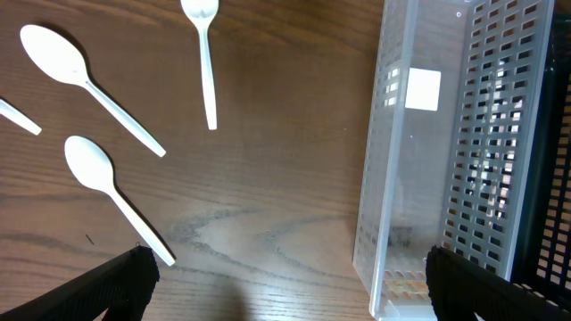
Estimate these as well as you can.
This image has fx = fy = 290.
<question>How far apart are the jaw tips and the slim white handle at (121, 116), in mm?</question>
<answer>276</answer>
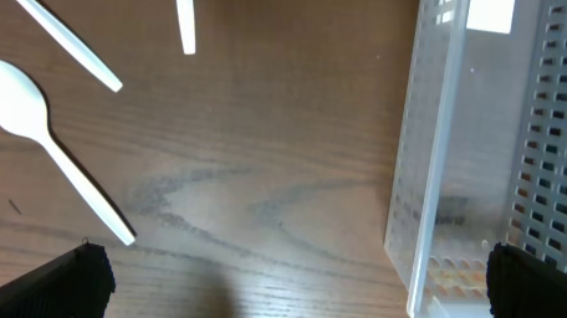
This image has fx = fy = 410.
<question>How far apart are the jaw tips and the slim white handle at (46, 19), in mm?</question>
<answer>281</answer>
